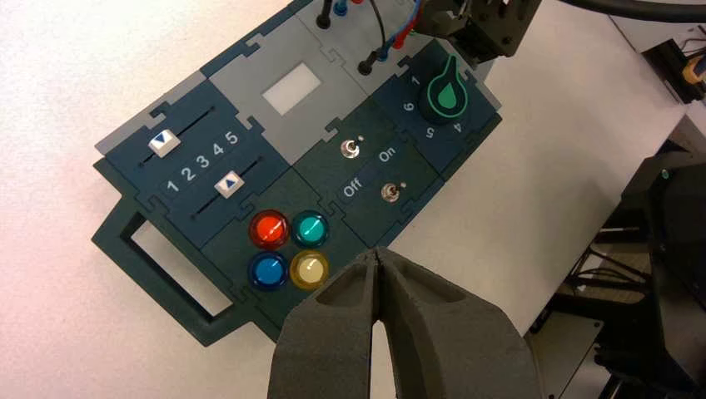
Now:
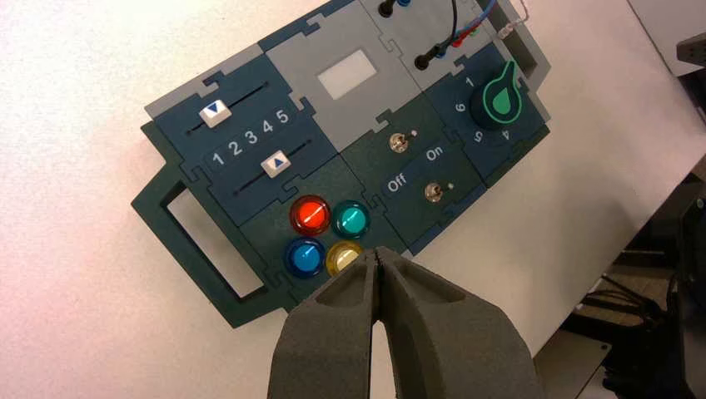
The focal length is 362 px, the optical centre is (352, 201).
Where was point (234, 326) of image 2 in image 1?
[205, 344]
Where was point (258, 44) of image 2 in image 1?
[200, 71]
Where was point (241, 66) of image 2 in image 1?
[186, 94]
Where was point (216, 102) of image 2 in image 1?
[163, 132]
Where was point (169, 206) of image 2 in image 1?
[133, 237]
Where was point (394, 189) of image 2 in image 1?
[350, 194]
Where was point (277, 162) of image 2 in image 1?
[229, 183]
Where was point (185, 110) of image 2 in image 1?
[135, 144]
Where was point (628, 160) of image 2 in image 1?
[595, 136]
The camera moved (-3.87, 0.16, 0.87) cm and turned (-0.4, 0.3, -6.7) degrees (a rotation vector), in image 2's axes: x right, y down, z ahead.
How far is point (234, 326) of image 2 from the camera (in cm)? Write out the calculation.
In image 1: (205, 344)
Lens distortion: small
Corrected for the turn = (205, 344) rotated by (0.4, -0.3, 6.7) degrees = (188, 323)
Parallax in x = 188 - 234 = -46 px
Pixels from centre = 188 - 352 = -164 px
Depth = (focal length * move right - pixels from centre * move ahead) / parallax = (362 * (-3.87) - (-164) * 0.87) / (-46) = (-1400.94 - (-142.68)) / (-46) = -1258.26 / (-46) = 27.4 cm
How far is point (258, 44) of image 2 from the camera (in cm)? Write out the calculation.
In image 1: (200, 71)
Lens distortion: small
Corrected for the turn = (200, 71) rotated by (0.4, -0.3, 6.7) degrees = (214, 51)
Parallax in x = 214 - 258 = -44 px
Pixels from centre = 214 - 352 = -138 px
Depth = (focal length * move right - pixels from centre * move ahead) / parallax = (362 * (-3.87) - (-138) * 0.87) / (-44) = (-1400.94 - (-120.06)) / (-44) = -1280.88 / (-44) = 29.1 cm
